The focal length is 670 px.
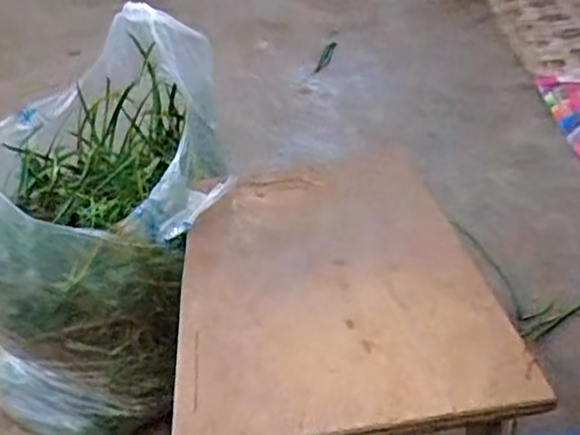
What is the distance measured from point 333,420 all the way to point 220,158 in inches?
23.62

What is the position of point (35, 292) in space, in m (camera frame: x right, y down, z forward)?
(-0.337, 0.099, 0.896)

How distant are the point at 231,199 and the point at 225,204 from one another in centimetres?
1.9

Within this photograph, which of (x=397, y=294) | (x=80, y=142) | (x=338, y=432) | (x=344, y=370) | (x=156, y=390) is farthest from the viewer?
(x=80, y=142)

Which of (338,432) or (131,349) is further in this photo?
(131,349)

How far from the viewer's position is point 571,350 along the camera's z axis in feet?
3.611

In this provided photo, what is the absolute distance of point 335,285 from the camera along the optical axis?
761 millimetres

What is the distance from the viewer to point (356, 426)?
59.6 centimetres

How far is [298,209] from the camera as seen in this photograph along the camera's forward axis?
937 mm

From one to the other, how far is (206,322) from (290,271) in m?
0.123

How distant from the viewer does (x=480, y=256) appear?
125.5 centimetres

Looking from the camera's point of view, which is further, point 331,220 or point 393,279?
point 331,220

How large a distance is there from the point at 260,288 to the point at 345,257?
0.369ft

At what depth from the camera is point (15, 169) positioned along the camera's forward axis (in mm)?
1164

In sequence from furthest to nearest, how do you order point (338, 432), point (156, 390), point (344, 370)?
point (156, 390), point (344, 370), point (338, 432)

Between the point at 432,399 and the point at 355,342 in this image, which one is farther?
the point at 355,342

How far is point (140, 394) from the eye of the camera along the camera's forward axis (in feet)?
3.372

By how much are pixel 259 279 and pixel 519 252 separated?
69.7cm

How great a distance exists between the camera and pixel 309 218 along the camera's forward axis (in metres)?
0.917

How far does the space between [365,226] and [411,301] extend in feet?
0.673

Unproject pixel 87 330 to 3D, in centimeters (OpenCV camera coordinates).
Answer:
(-28.4, 15.9, 94.8)

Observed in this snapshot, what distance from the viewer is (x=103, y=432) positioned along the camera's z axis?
1069 millimetres

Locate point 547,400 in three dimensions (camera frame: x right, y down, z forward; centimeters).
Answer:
(22.9, 16.2, 59.5)
